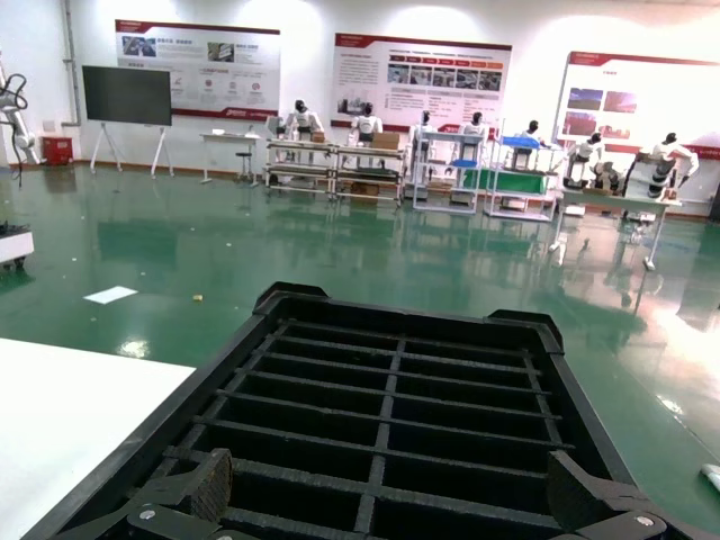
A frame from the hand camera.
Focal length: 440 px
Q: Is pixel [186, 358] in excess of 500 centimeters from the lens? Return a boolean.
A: false
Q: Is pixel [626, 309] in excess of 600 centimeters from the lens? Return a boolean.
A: false
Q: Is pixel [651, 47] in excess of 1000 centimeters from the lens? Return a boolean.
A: false
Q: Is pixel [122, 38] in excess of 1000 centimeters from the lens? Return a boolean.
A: false
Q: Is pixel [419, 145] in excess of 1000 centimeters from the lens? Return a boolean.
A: false
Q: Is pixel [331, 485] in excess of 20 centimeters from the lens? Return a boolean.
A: true
